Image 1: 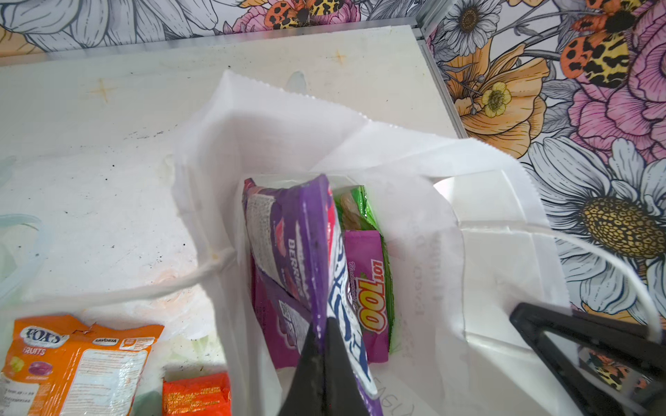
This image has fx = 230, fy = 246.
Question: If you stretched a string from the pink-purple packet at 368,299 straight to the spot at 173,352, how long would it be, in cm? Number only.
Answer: 25

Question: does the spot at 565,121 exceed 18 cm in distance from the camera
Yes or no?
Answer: yes

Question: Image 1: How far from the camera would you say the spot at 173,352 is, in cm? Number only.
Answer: 29

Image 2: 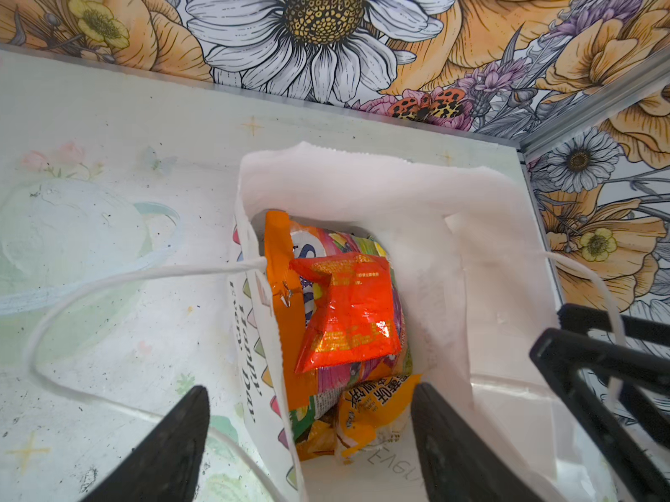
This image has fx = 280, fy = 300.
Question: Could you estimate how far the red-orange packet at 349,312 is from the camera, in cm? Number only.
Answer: 20

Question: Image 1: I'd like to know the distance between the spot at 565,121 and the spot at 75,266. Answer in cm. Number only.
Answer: 75

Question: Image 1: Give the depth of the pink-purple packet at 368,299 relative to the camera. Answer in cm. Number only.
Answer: 24

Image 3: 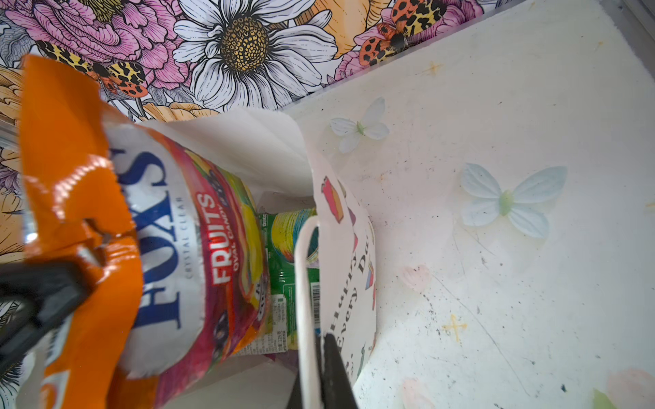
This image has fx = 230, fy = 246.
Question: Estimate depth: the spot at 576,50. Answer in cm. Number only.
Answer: 30

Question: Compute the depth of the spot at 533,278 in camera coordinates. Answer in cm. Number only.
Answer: 25

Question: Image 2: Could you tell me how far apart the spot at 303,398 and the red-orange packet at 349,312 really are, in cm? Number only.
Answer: 6

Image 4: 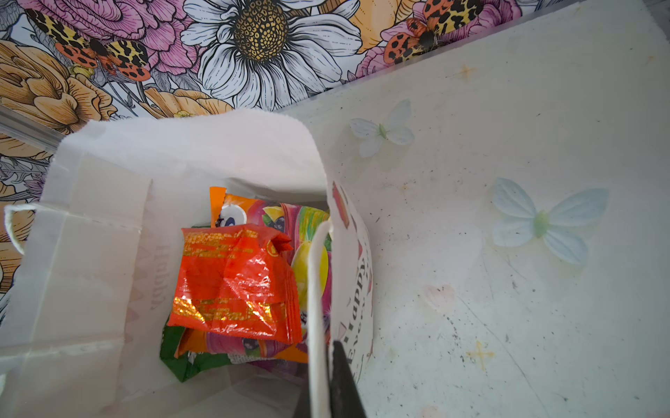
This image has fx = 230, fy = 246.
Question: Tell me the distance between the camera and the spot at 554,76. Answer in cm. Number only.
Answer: 31

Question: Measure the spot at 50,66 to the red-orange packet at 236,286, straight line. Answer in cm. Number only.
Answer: 62

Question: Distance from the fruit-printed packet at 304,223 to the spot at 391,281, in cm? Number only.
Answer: 17

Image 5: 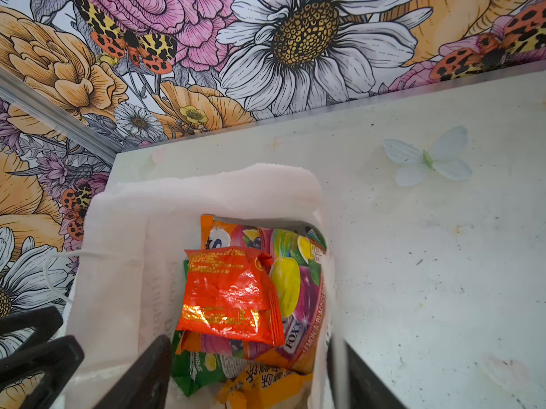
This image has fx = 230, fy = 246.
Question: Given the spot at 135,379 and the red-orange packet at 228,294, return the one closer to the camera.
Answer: spot at 135,379

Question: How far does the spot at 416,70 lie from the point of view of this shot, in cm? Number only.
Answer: 41

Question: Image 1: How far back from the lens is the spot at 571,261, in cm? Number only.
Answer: 46

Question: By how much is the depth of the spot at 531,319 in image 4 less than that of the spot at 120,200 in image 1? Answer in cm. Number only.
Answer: 6

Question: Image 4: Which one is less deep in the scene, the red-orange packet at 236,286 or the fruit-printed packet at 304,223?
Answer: red-orange packet

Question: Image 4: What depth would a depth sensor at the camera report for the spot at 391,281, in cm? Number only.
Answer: 31

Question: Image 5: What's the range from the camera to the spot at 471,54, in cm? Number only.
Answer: 39

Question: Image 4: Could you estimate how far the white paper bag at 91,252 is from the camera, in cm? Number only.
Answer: 16

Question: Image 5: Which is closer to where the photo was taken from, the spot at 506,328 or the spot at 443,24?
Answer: spot at 506,328

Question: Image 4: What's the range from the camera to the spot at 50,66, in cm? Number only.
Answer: 44

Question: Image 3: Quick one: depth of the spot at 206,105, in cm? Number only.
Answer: 53

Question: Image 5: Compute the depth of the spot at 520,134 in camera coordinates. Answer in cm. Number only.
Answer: 35

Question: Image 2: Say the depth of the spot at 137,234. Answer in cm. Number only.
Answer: 33

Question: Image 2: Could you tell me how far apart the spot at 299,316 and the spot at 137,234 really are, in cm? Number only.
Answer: 26

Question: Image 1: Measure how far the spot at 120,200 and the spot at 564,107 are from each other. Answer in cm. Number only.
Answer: 70

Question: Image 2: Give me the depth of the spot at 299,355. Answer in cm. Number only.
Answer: 19

